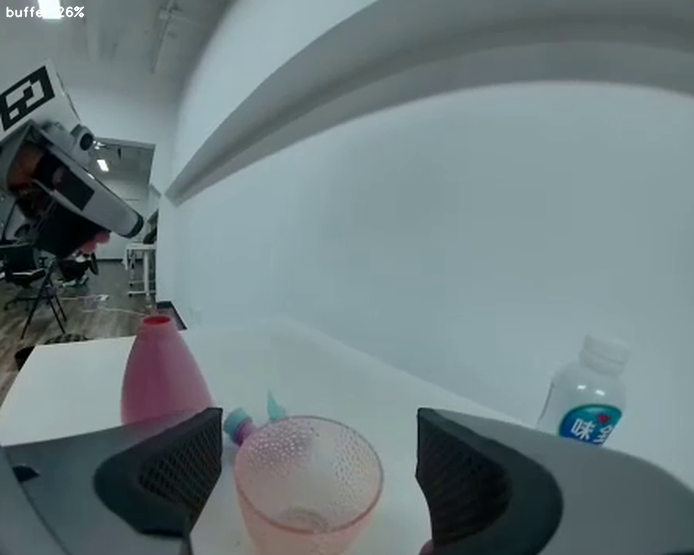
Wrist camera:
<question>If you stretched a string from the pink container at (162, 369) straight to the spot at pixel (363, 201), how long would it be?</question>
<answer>52.6 centimetres</answer>
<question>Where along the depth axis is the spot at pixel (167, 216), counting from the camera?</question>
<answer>241.6 centimetres</answer>
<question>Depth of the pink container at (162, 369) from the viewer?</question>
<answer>12.2 centimetres</answer>
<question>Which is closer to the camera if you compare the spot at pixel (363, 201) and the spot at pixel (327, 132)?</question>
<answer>The spot at pixel (363, 201)</answer>
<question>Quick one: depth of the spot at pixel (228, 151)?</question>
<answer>116.9 centimetres</answer>
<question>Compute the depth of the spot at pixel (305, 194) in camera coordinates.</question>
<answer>70.9 centimetres</answer>
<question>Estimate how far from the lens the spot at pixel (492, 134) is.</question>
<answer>36.9 centimetres</answer>
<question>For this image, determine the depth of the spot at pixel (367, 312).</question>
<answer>53.8 centimetres</answer>
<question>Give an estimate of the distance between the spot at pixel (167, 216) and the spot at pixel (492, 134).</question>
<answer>323.7 centimetres</answer>
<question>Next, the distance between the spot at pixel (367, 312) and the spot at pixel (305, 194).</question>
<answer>41.5 centimetres</answer>
